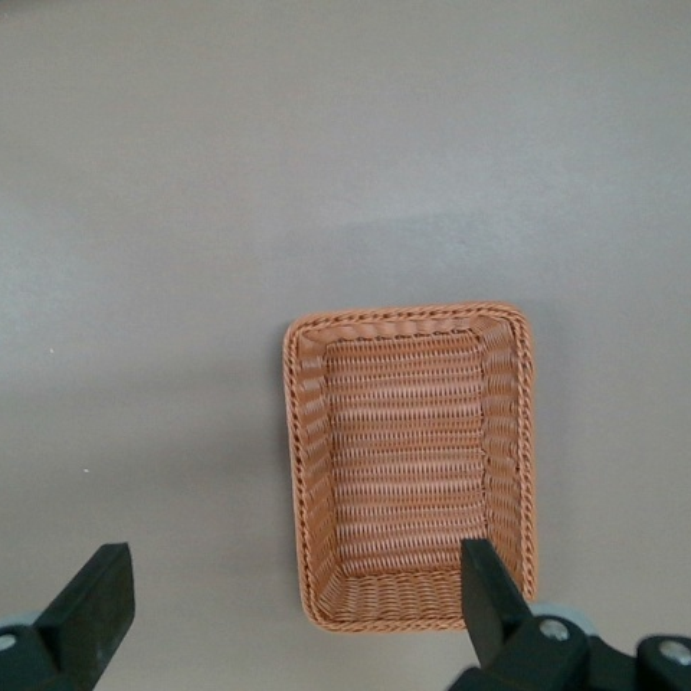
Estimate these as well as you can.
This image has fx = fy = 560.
Prompt: width check, the basket vs 10 cm: is it wider
Response: yes

